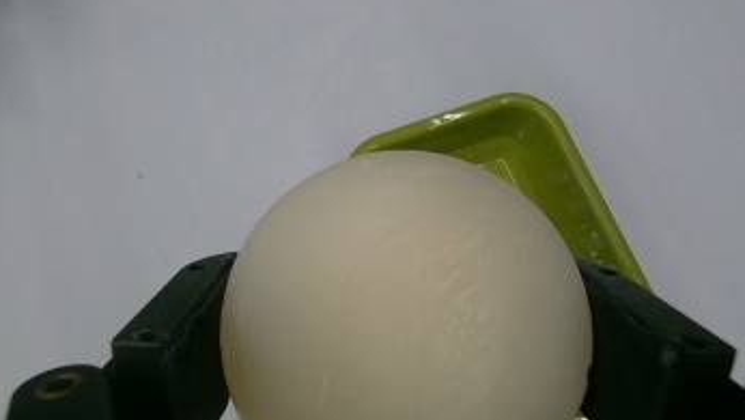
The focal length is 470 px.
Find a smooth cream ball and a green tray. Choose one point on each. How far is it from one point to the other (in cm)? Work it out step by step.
Smooth cream ball: at (408, 347), depth ≈ 6.7 cm
Green tray: at (502, 134), depth ≈ 20.4 cm
Offset in the image plane ≈ 8.7 cm
Depth offset = 20.4 - 6.7 = 13.7 cm
Distance = √(offset in the image plane² + depth offset²) = √(8.7² + 13.7²) = 16.2 cm
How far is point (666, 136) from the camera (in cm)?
22.0
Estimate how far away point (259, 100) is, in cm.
24.0
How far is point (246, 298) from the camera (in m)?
0.077
